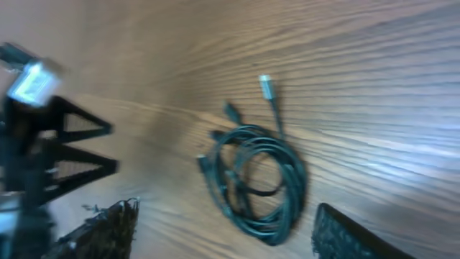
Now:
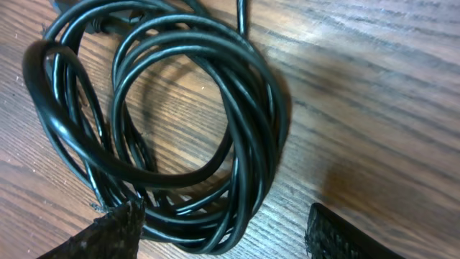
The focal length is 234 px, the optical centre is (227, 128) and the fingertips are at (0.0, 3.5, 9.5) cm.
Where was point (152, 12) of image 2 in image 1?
[250, 135]
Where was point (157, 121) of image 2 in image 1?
[251, 181]
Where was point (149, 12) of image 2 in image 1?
[248, 135]
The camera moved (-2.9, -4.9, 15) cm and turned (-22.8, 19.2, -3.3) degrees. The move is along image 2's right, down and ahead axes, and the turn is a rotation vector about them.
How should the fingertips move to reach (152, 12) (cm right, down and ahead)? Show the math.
Match in image 1: (250, 135)
Lens distortion: small
Without the rotation = (250, 135) rotated by (22.8, -19.2, 3.3) degrees = (171, 35)
Shift in y = 35 - 12 = 23 px
Pixels from centre = 35 - 128 = -93 px
Depth = (focal length × move down - pixels from centre × move ahead) / shift = (234 × (-4.9) - (-93) × 15) / 23 = (-1146.6 - (-1395)) / 23 = 248.4 / 23 = 10.8 cm
Right of the camera = (x - centre x) × depth / focal length = (152 - 227) × 10.8 / 234 = -3.5 cm
Down from the camera = (y - centre y) × depth / focal length = (12 - 128) × 10.8 / 234 = -5.4 cm
From the fingertips = (right, down, depth) - fingertips = (-3.5, -5.4, 10.8) - (0.0, 3.5, 9.5) = (-3.5, -8.9, 1.3) cm
Between the fingers? no
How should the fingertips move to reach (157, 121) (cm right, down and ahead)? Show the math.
Match in image 1: (251, 181)
Lens distortion: small
Without the rotation = (251, 181) rotated by (22.8, -19.2, 3.3) degrees = (170, 85)
Shift in y = 85 - 121 = -36 px
Pixels from centre = 85 - 128 = -43 px
Depth = (focal length × move down - pixels from centre × move ahead) / shift = (234 × (-4.9) - (-43) × 15) / (-36) = (-1146.6 - (-645)) / (-36) = -501.6 / (-36) = 13.9 cm
Right of the camera = (x - centre x) × depth / focal length = (157 - 227) × 13.9 / 234 = -4.2 cm
Down from the camera = (y - centre y) × depth / focal length = (121 - 128) × 13.9 / 234 = -0.4 cm
From the fingertips = (right, down, depth) - fingertips = (-4.2, -0.4, 13.9) - (0.0, 3.5, 9.5) = (-4.2, -3.9, 4.4) cm
Between the fingers? no
